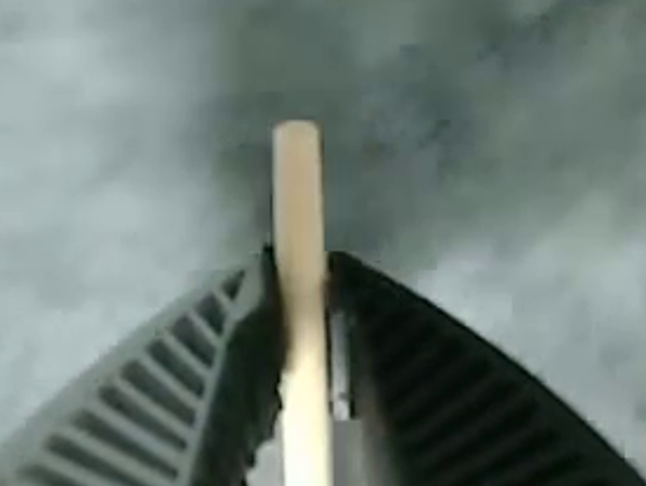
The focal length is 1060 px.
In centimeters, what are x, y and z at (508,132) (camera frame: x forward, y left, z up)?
(12.3, -2.2, 1.3)

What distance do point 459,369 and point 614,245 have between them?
0.114 feet

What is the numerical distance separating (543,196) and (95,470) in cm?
6.2

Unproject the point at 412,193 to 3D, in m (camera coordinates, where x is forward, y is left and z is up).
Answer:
(0.128, -0.011, 0.006)

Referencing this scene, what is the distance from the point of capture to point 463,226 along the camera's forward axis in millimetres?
130

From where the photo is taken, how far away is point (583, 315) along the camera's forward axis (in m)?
0.137

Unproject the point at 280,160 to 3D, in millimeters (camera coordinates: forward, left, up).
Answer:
(126, 5, 10)

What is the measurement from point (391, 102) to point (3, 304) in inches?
2.22

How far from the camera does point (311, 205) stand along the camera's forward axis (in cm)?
12.8

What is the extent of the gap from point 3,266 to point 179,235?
0.073ft

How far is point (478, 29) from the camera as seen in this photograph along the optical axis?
0.116 metres

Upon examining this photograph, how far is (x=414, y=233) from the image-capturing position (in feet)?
0.430

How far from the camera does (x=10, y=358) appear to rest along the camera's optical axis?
143 mm

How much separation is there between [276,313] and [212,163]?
0.76 inches

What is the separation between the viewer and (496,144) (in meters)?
0.124

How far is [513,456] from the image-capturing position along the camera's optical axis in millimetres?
97

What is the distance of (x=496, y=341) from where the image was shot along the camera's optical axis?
0.460 feet
